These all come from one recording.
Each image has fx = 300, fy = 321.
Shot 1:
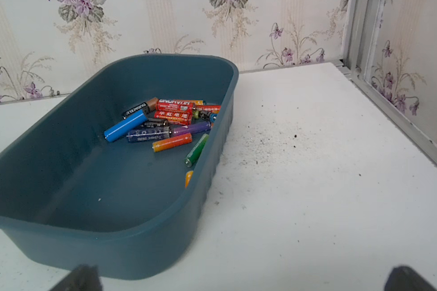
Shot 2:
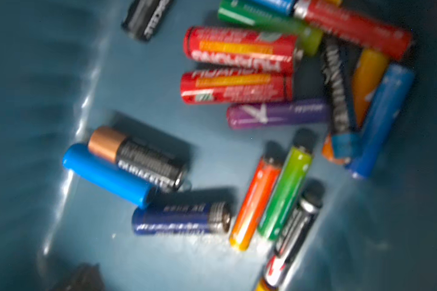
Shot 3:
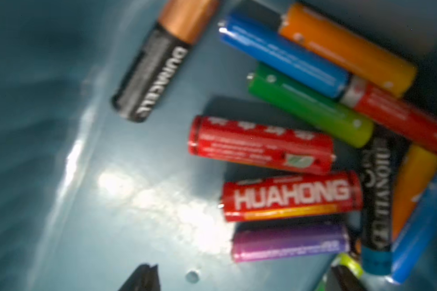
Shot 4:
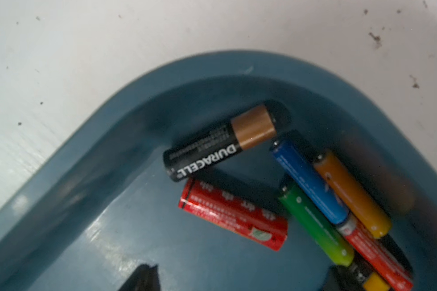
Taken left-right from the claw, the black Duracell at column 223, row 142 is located 0.5 centimetres to the left.
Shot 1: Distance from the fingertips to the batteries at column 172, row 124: 27.7 centimetres.
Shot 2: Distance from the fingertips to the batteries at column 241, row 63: 7.6 centimetres.
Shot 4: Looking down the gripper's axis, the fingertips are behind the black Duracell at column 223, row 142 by 4.5 centimetres.
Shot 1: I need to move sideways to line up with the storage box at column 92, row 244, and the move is 8.6 centimetres to the left.
